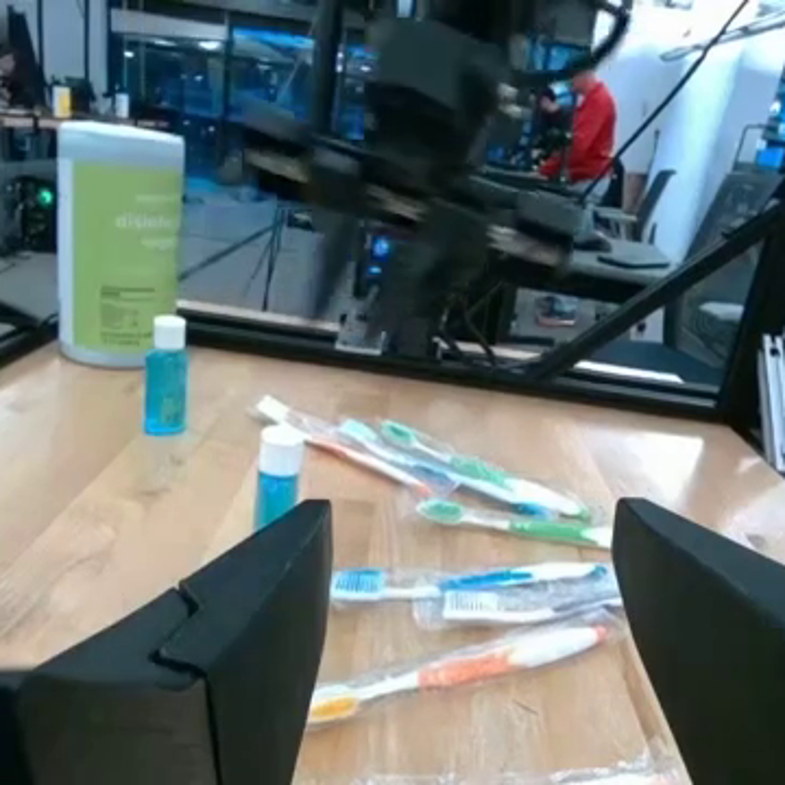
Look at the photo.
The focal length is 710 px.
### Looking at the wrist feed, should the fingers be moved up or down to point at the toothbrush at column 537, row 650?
down

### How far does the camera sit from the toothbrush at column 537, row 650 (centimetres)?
36.6 centimetres

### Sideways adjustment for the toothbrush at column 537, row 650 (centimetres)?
5.8 centimetres to the right

